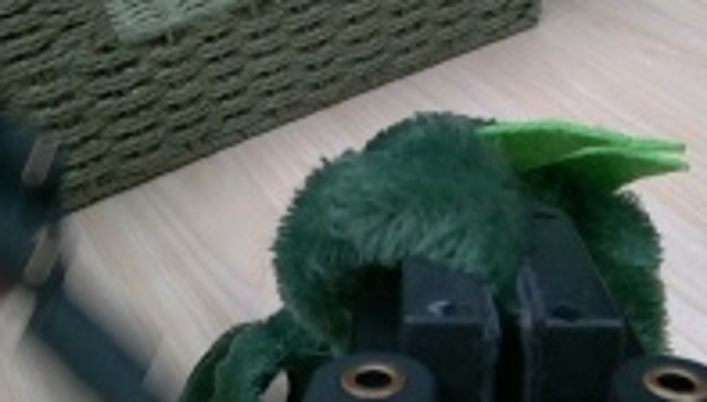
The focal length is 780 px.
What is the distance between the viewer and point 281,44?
373mm

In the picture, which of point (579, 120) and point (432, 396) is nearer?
point (432, 396)

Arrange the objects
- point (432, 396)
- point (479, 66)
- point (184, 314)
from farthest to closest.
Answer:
point (479, 66) → point (184, 314) → point (432, 396)

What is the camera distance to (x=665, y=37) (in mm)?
430

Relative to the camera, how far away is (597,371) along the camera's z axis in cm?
7.3

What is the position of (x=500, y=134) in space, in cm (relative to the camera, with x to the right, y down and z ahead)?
(2.2, -1.0, 11.4)

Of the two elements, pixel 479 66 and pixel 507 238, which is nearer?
pixel 507 238

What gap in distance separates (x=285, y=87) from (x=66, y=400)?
0.175 metres

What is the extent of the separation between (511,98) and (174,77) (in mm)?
168

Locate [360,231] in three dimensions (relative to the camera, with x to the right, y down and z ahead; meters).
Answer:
(0.001, 0.004, 0.093)

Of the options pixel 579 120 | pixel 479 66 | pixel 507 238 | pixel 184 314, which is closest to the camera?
pixel 507 238

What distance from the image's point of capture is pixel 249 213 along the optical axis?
35.4 cm

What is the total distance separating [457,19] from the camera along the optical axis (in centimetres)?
41.9

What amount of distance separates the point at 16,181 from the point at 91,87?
6.90 inches

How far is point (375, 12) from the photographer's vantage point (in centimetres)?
39.0

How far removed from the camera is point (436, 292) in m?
0.081

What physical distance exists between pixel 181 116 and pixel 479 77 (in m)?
0.158

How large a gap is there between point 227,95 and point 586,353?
1.041 feet

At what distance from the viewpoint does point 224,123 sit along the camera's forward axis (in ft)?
1.251

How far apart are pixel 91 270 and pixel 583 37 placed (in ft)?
0.948

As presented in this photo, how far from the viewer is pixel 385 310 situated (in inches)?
3.48

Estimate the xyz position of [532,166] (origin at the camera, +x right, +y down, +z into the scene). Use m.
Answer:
(0.028, -0.005, 0.120)
